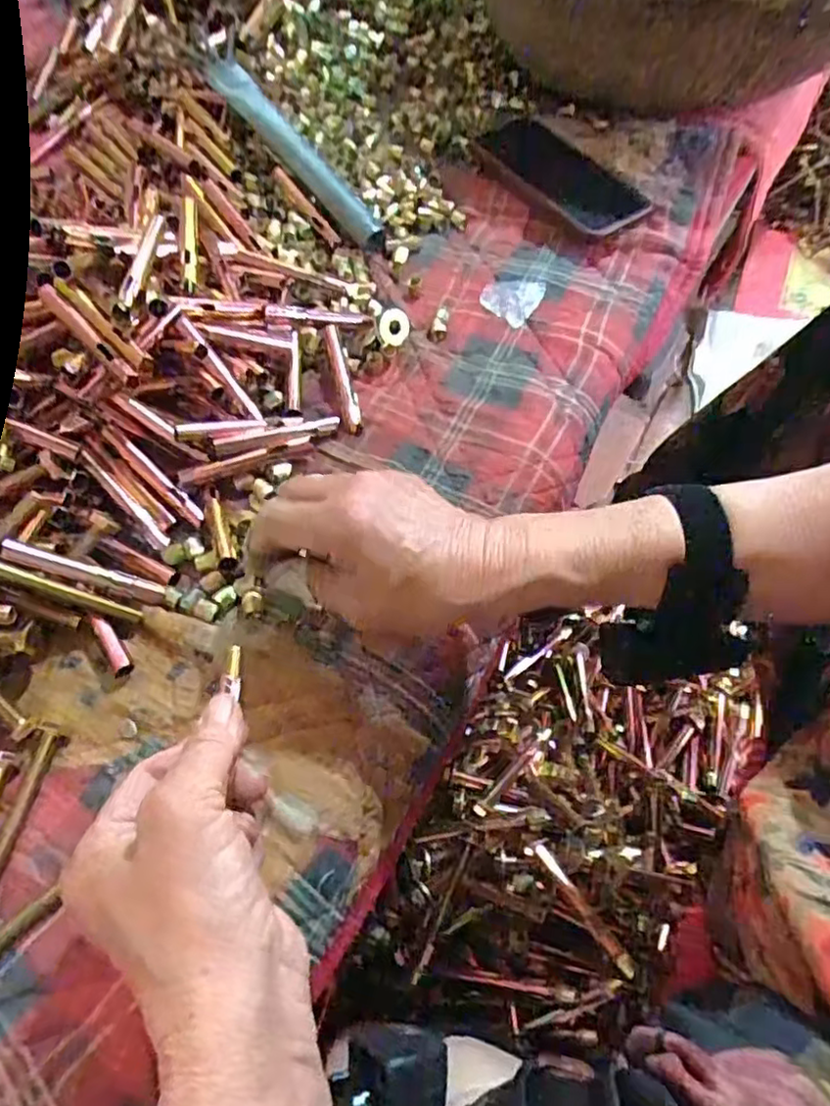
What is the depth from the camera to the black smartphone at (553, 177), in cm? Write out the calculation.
Edges: (490, 128), (630, 226)
True size parallel to the image plane ≈ 14.5 cm
Size in pixels = sqrt((630 - 490)^2 + (226 - 128)^2) = 171 px
Focal length ≈ 650 px
Depth = focal length * true size / size in pixels = 650 * 14.5 / 171 = 55.1 cm
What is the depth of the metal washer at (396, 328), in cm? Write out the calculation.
Edges: (394, 307), (394, 348)
True size parallel to the image plane ≈ 3.0 cm
Size in pixels = 348 - 307 = 41 px
Depth = focal length * true size / size in pixels = 650 * 3.0 / 41 = 47.6 cm
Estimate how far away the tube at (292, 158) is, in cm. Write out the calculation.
Edges: (211, 60), (376, 239)
True size parallel to the image plane ≈ 20.0 cm
Size in pixels = sqrt((376 - 211)^2 + (239 - 60)^2) = 243 px
Depth = focal length * true size / size in pixels = 650 * 20.0 / 243 = 53.5 cm
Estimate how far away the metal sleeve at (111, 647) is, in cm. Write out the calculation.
Edges: (95, 615), (124, 677)
True size parallel to the image plane ≈ 3.7 cm
Size in pixels = sqrt((124 - 95)^2 + (677 - 615)^2) = 68 px
Depth = focal length * true size / size in pixels = 650 * 3.7 / 68 = 35.4 cm
